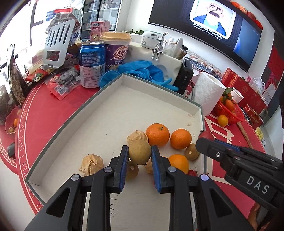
To pick up the round brown longan seen at (139, 153), how wide is it across?
2.3 cm

Between the white box tray seen at (113, 113) and the round brown longan seen at (139, 153), which is nearer the lens?
The round brown longan

Camera distance of the purple cup seen at (116, 50)?
21.3 cm

What's the distance from my viewpoint to the blue can seen at (92, 64)?
19.2 cm

Give me the depth of the loose longan seen at (191, 153).
15.4 cm

